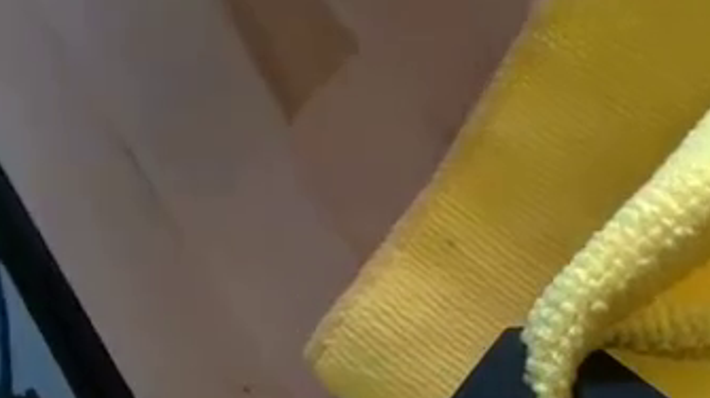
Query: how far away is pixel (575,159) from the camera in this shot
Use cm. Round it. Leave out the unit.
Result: 16
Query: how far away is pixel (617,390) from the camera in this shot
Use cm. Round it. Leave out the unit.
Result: 8
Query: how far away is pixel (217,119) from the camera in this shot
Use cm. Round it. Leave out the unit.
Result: 23
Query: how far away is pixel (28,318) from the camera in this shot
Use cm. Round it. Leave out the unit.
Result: 26
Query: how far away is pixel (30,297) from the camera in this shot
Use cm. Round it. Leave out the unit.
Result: 26
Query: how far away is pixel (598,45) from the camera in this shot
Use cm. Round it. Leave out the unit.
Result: 16
